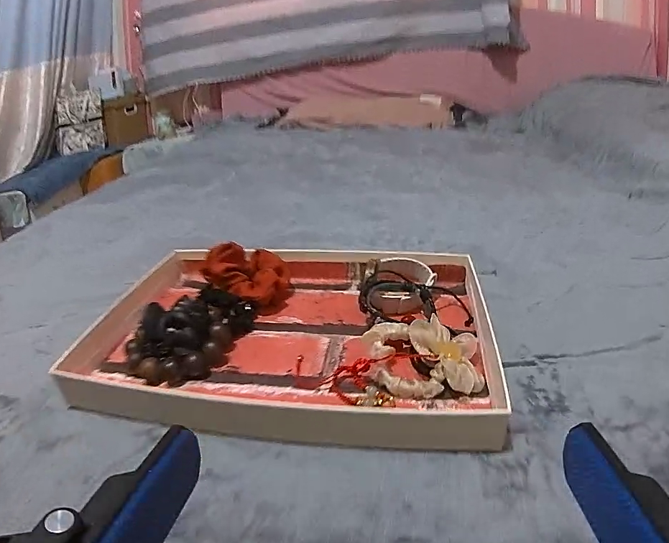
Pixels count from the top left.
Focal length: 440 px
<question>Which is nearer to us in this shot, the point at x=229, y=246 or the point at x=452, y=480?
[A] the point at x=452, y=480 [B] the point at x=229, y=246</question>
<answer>A</answer>
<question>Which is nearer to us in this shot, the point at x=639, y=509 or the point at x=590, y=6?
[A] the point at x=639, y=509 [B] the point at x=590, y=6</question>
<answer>A</answer>
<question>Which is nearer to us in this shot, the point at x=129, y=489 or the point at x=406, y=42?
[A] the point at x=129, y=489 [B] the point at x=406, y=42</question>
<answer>A</answer>
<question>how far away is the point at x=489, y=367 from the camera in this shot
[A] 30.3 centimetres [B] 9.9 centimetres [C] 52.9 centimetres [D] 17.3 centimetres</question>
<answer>A</answer>
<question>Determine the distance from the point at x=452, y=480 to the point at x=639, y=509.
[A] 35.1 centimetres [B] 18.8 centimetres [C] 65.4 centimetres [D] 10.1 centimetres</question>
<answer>B</answer>
